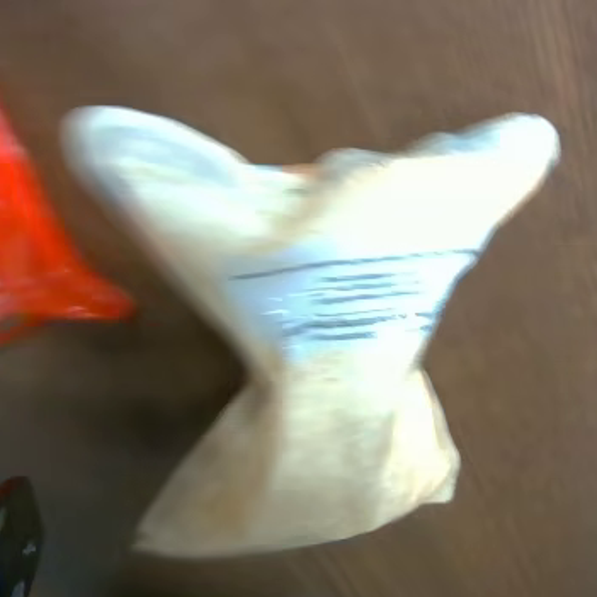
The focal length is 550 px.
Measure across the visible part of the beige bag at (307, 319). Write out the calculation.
Actual span ≈ 13.0 cm
Edge pixels: (303, 544), (310, 168)
Apparent span = √((310 − 303)² + (544 − 168)²) = 376 px
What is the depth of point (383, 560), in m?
0.323
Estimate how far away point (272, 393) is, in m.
0.157
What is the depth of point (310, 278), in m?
0.140
